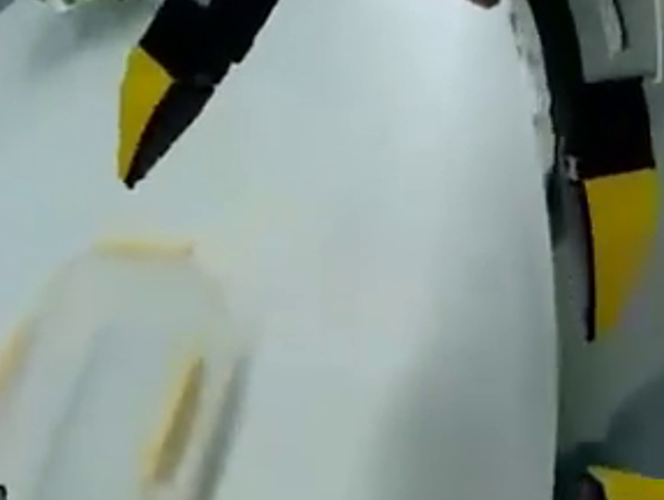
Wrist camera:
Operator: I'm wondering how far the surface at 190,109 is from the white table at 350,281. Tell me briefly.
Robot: 18.6 cm or so.
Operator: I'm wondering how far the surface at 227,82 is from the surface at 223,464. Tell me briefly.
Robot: 39.1 cm or so.
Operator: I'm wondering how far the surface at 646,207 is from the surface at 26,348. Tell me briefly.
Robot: 37.6 cm or so.
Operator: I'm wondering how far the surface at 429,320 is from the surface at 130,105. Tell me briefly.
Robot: 21.3 cm or so.
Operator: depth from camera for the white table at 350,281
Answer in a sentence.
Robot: The white table at 350,281 sits about 31.9 cm away.
